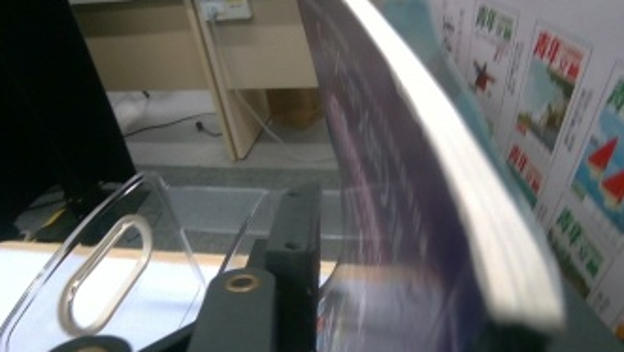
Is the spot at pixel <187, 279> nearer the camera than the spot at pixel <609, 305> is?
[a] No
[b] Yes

a

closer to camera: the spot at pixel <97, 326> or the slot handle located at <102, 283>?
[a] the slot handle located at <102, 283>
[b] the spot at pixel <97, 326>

b

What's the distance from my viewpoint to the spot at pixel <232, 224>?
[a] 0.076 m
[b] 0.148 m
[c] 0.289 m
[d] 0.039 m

c

